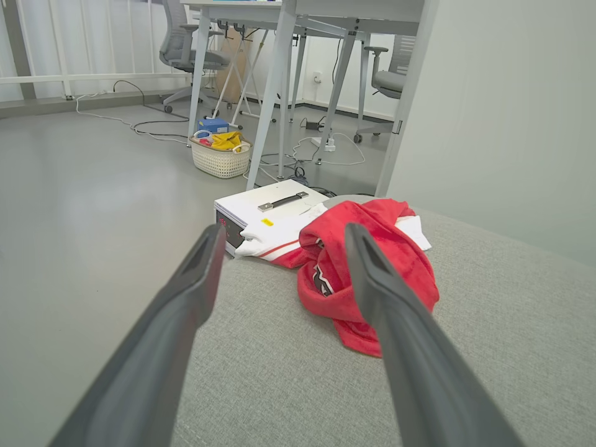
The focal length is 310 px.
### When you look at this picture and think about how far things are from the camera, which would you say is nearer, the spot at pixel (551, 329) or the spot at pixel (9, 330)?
spot at pixel (551, 329)

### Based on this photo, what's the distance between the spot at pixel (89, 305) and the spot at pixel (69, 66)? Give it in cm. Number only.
229.6

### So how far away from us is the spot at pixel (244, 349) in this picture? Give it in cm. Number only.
27.1

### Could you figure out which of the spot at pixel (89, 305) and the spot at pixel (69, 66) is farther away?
spot at pixel (69, 66)

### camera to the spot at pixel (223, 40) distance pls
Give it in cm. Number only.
242.0

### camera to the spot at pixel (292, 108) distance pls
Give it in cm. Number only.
260.9

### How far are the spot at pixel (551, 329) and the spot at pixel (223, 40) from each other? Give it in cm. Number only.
281.0

